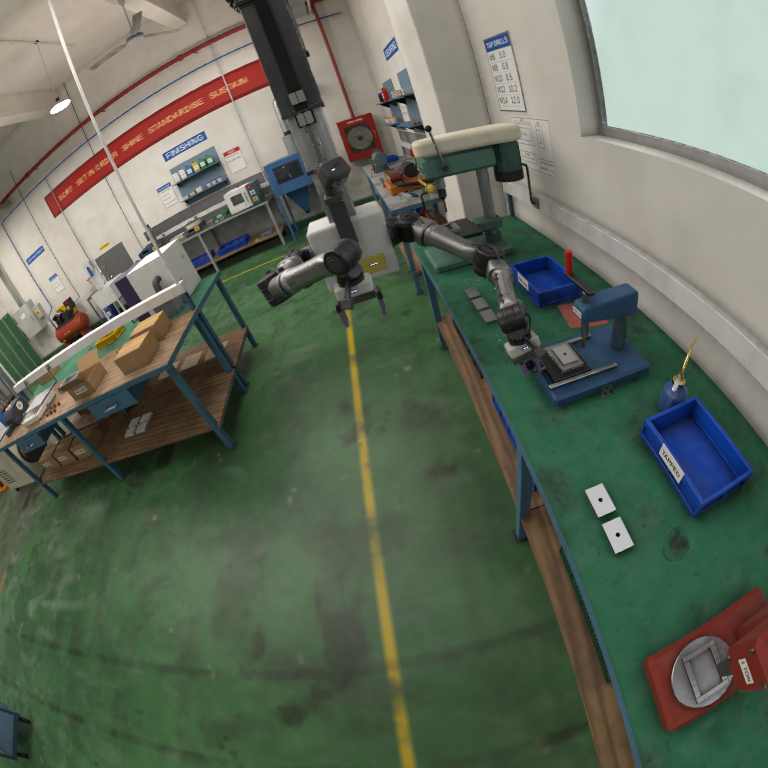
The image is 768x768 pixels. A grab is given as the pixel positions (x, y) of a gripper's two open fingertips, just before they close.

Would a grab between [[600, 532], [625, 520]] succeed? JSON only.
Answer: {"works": true}

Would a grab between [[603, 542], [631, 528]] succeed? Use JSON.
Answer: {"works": true}

